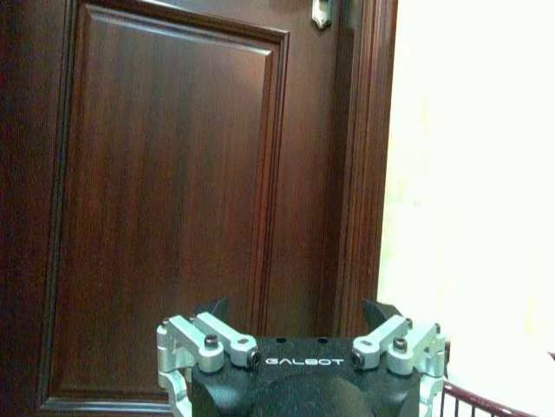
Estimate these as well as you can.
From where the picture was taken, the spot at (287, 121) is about 24.7 inches away.
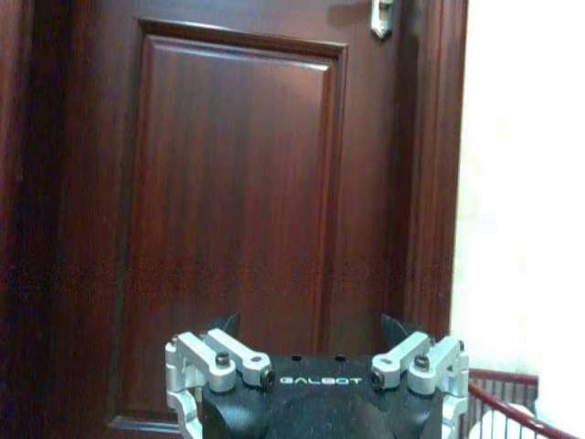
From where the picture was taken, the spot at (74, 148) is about 23.7 inches away.
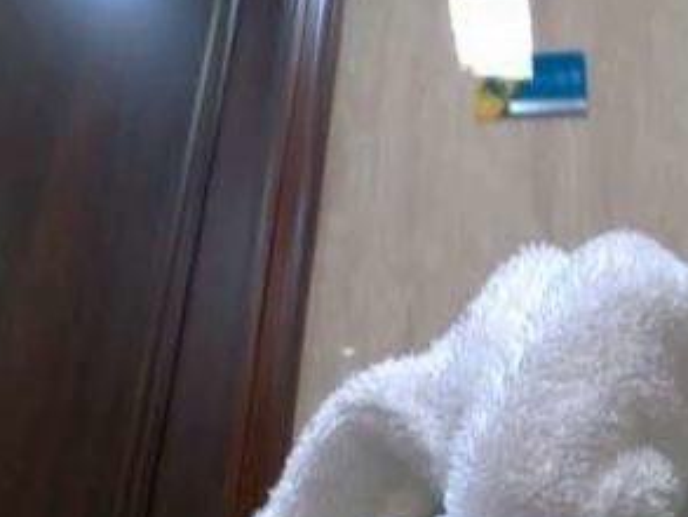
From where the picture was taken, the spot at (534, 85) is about 29.6 inches away.
